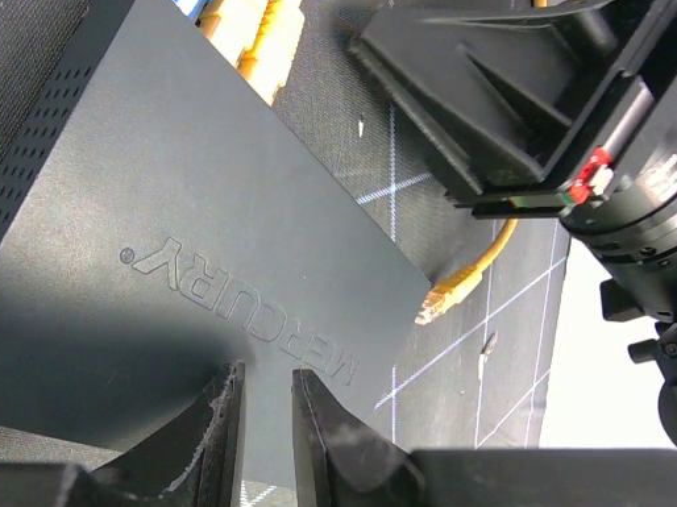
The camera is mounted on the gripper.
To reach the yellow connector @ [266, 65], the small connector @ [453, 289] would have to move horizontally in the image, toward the left.
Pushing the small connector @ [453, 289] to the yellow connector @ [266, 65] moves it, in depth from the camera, closer
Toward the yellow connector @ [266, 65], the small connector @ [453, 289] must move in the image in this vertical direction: up.
